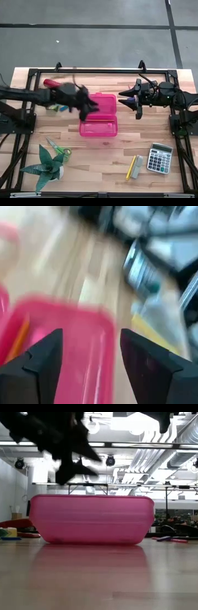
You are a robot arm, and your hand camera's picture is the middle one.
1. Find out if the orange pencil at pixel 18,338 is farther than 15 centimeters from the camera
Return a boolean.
True
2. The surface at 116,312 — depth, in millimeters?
Measured from the camera, the surface at 116,312 is 390 millimeters away.
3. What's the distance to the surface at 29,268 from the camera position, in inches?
The estimated depth of the surface at 29,268 from the camera is 12.4 inches.
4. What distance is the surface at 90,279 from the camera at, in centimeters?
The distance between the lens and the surface at 90,279 is 39.5 centimeters.
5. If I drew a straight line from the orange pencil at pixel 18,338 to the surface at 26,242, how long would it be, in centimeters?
The direct distance between the orange pencil at pixel 18,338 and the surface at 26,242 works out to 20.2 centimeters.
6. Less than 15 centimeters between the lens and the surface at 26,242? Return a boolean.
False
